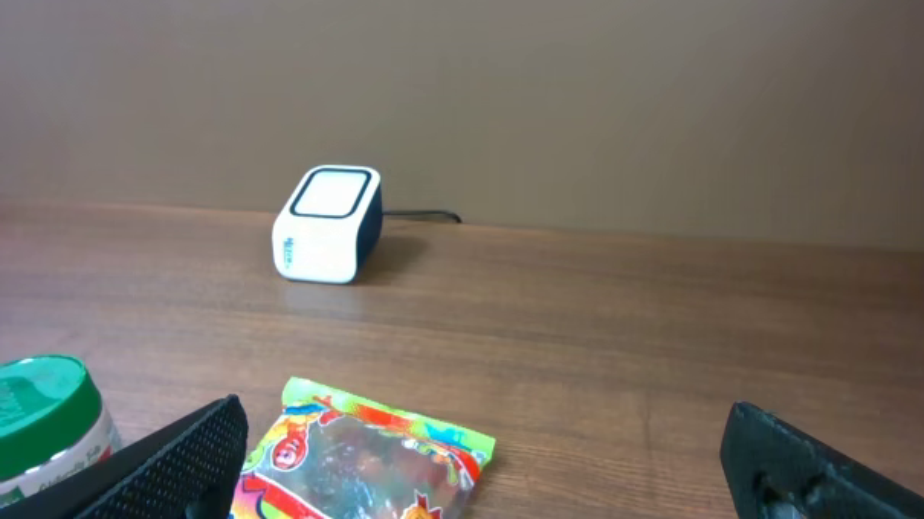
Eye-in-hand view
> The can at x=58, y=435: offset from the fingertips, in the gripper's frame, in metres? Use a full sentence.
The hand-frame displacement from the fingertips to the can at x=58, y=435 is 0.206 metres left, 0.113 metres down and 0.104 metres forward.
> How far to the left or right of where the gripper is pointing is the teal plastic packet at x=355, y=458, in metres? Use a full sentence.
The left/right displacement of the teal plastic packet at x=355, y=458 relative to the tool tip is 0.068 metres left.
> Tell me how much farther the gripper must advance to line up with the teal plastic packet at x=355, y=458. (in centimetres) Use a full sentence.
Only counting the approach direction, the teal plastic packet at x=355, y=458 is forward of the fingertip plane by 11.4 centimetres.
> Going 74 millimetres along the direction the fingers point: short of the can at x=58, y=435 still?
yes
